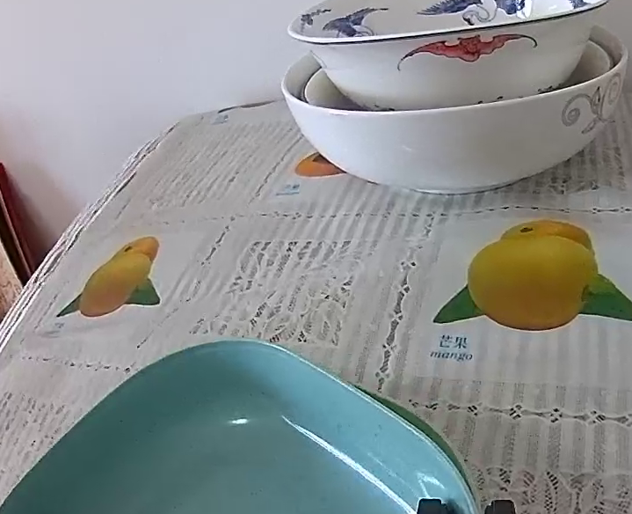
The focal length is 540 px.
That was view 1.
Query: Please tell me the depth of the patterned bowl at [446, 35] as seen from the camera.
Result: 22.0 cm
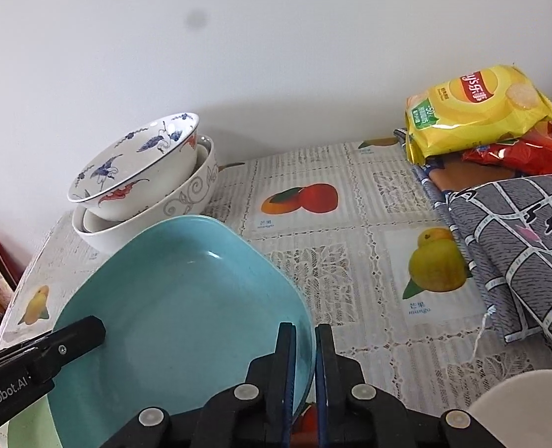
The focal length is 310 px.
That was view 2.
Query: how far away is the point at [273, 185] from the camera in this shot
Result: 37.0 cm
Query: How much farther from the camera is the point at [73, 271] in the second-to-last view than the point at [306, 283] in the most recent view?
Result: 11.4 cm
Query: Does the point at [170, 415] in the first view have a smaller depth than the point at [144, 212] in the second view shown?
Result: Yes
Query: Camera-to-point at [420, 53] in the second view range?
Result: 34.2 cm
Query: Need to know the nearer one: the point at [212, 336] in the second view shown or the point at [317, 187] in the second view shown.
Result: The point at [212, 336] in the second view shown
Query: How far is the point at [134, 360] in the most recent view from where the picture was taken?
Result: 14.7 cm
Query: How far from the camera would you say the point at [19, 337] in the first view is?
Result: 32.9 cm
